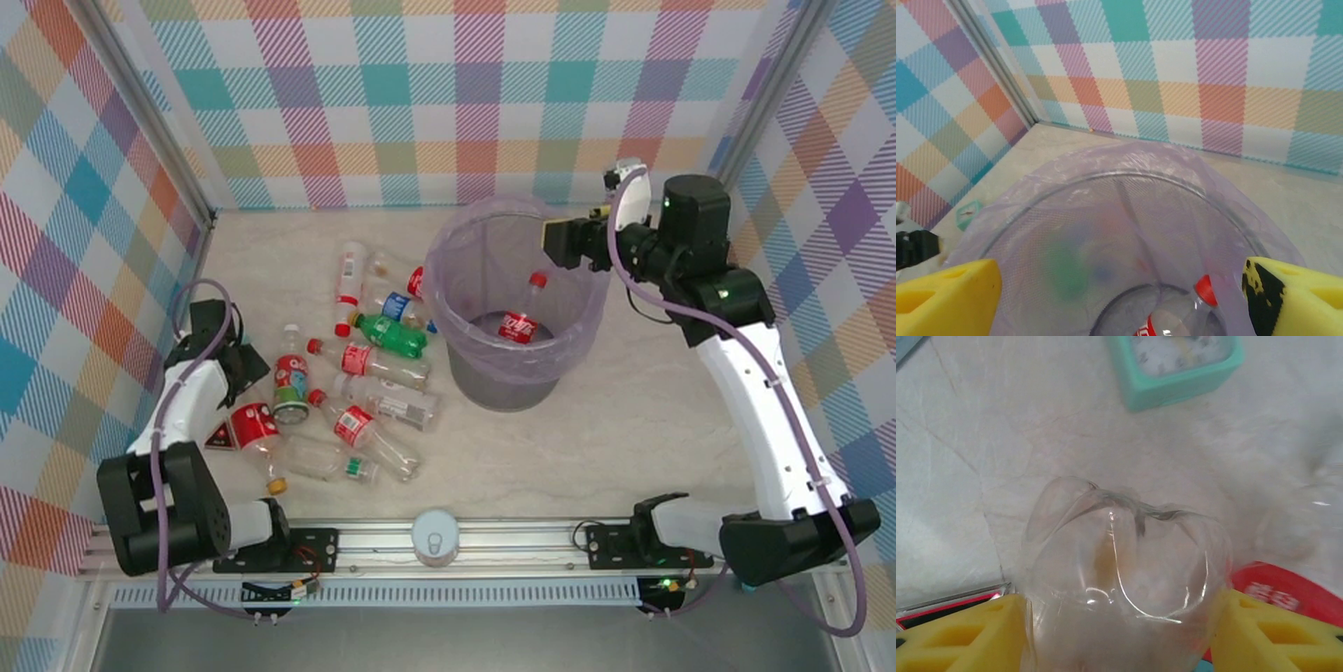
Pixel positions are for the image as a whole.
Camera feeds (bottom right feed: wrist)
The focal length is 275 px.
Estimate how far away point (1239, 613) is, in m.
0.073
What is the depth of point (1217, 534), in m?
0.164
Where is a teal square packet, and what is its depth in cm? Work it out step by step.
Location: (1179, 367)
Opposite edges: (1116, 373), (1230, 373)
Apparent span = 1230 − 1116 = 114 px
Real span ≈ 6.1 cm
Distance = focal length × real span ÷ apparent span = 275 × 6.1 ÷ 114 = 14.7 cm
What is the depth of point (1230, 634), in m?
0.072
